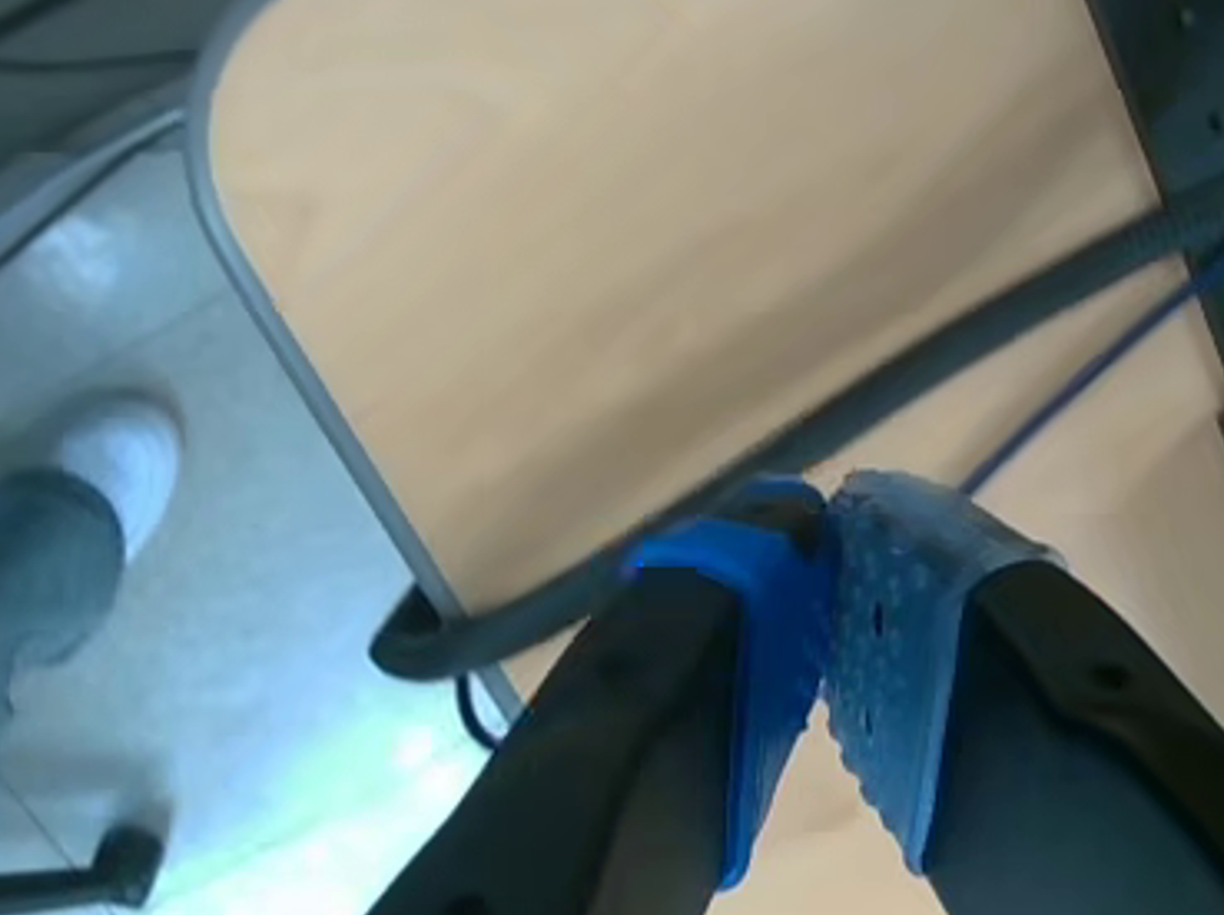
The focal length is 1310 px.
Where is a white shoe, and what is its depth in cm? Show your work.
Location: (117, 442)
Edge pixels: (88, 408), (166, 506)
Size in the image = √((166 − 88)² + (506 − 408)²) = 125 px
Real size ≈ 10.0 cm
Depth = focal length × real size ÷ size in the image = 1310 × 10.0 ÷ 125 = 104.8 cm
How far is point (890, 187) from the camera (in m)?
0.37
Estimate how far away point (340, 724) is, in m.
1.16
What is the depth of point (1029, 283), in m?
0.35
